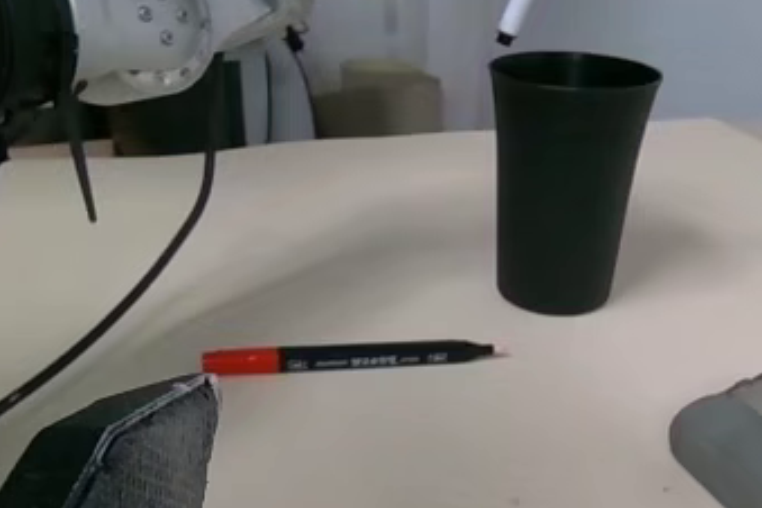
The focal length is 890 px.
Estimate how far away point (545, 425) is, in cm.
35.8
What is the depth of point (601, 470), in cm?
33.2
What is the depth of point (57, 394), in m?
0.37
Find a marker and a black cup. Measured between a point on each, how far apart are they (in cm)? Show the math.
Marker: at (425, 354), depth ≈ 39.6 cm
Black cup: at (574, 162), depth ≈ 39.8 cm
Offset in the image plane ≈ 10.8 cm
Depth offset = 39.8 - 39.6 = 0.2 cm
Total distance = sqrt(offset in the image plane^2 + depth offset^2) = sqrt(10.8^2 + 0.2^2) = 10.8 cm
